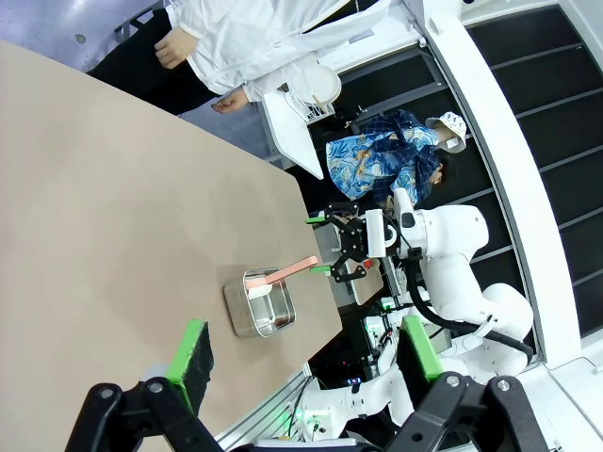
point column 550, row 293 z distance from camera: 3.40 m.
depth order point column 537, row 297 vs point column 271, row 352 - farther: Point column 537, row 297.
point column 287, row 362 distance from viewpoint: 0.74 m.
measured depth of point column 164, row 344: 0.44 m.
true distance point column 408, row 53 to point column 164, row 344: 5.01 m.
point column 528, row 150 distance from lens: 3.52 m.
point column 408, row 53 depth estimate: 4.28 m.
